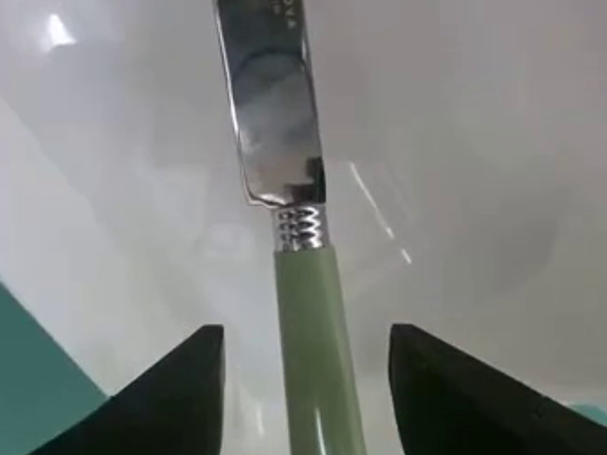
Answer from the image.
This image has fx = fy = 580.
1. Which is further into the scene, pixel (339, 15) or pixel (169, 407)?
It's pixel (339, 15).
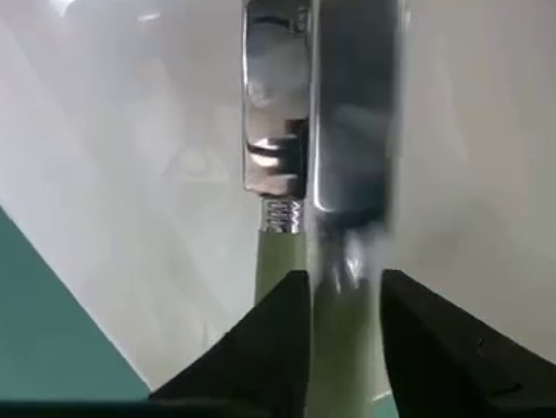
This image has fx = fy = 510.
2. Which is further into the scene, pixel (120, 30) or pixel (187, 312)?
It's pixel (187, 312).
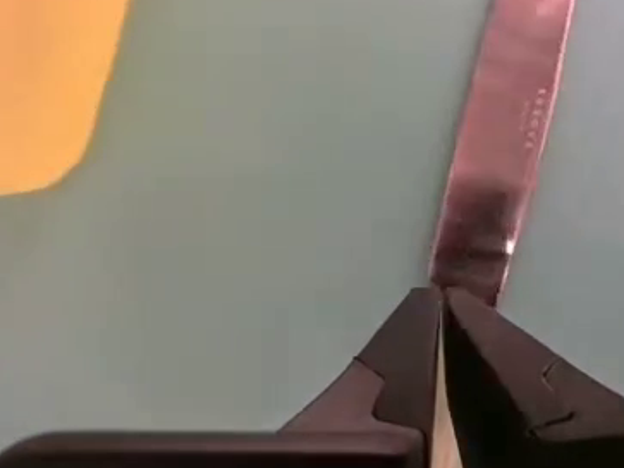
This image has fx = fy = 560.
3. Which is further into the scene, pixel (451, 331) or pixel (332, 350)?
It's pixel (332, 350).
